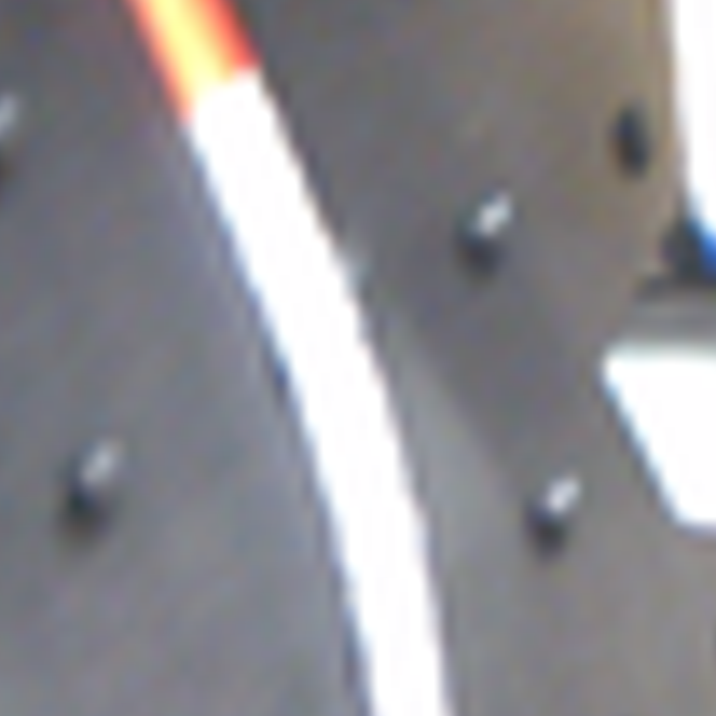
### Could you check which is nearer to the camera, the surface at column 543, row 475 or the surface at column 103, row 89?
the surface at column 103, row 89

### How far away from the viewer does the surface at column 557, row 530 sit? (Unit: metres)
about 0.161 m

### Work out how far the surface at column 530, row 585 is from the camera's viewpoint. (Unit: metres)
about 0.157 m

### Where along the depth axis is the surface at column 626, row 34, counting from the camera? (Unit: metres)
about 0.167 m

### Who's farther from the camera here, the surface at column 557, row 598 or the surface at column 89, row 557?
the surface at column 557, row 598

### Compute the norm of the vector from the surface at column 89, row 557 to the surface at column 626, row 34. (Unit: metres)
about 0.079 m

